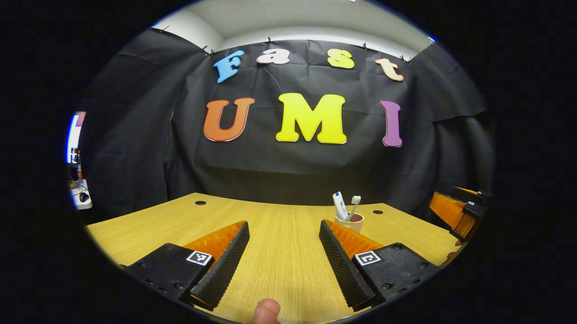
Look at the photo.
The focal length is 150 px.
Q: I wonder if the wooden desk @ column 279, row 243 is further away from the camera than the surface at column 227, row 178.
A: no
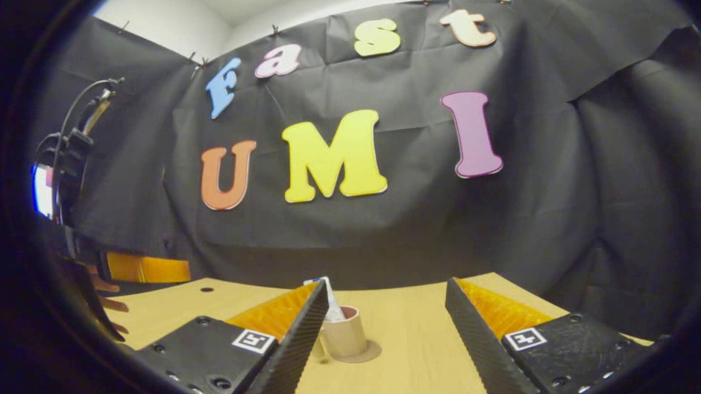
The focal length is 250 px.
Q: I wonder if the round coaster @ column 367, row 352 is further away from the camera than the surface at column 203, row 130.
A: no
